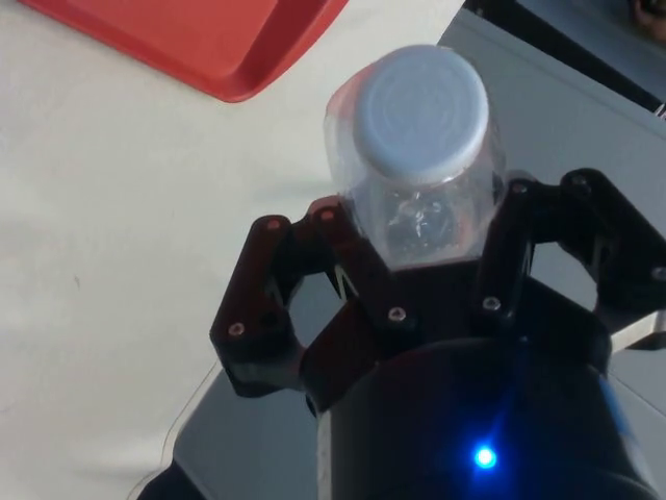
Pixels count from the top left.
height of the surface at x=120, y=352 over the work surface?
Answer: approx. 0 mm
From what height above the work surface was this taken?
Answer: approx. 334 mm
